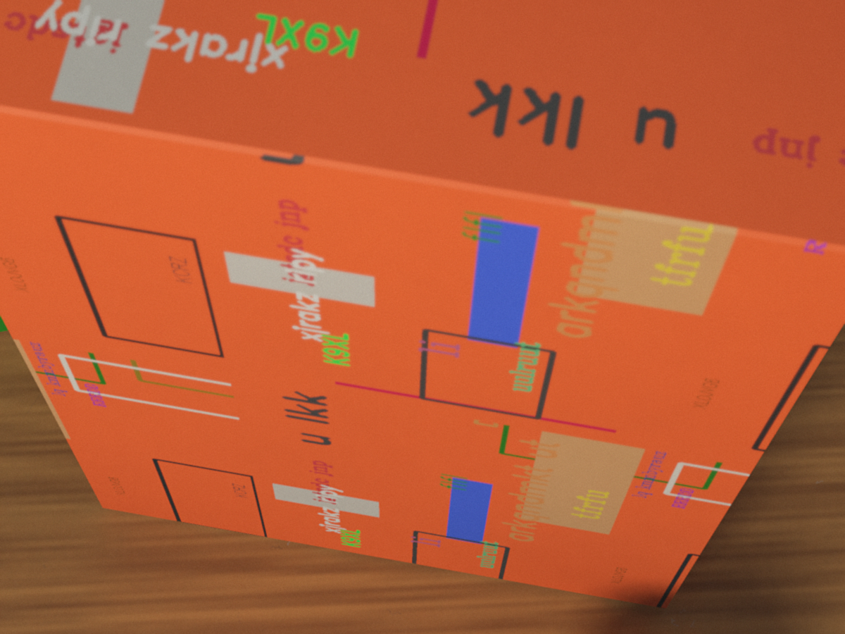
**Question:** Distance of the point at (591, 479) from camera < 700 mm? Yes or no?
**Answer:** Yes

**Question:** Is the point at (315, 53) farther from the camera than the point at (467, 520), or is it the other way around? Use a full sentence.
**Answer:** From the camera's viewpoint, the farther of the point at (315, 53) and the point at (467, 520) is the point at (467, 520).

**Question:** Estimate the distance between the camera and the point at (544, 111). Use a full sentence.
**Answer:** The distance between the camera and the point at (544, 111) comes out to 264 mm.

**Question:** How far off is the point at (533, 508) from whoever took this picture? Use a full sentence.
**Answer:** From the viewpoint of this photo, the point at (533, 508) is 399 mm away.

